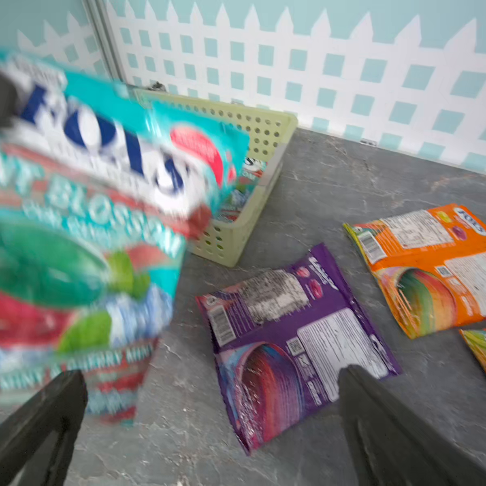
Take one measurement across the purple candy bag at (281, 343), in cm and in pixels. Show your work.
Physical span ≈ 15.6 cm
Edges: (218, 377), (358, 303)
Apparent span = √((358 - 218)² + (377 - 303)²) = 158 px
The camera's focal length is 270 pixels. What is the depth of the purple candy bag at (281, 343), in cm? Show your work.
Distance = focal length · physical span / apparent span = 270 · 15.6 / 158 = 26.7 cm
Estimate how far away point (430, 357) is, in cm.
25.7
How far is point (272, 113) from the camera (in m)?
0.39
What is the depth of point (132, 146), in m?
0.12
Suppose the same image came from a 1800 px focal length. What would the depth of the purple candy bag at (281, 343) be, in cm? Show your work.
Distance = focal length · physical span / apparent span = 1800 · 15.6 / 158 = 177.7 cm
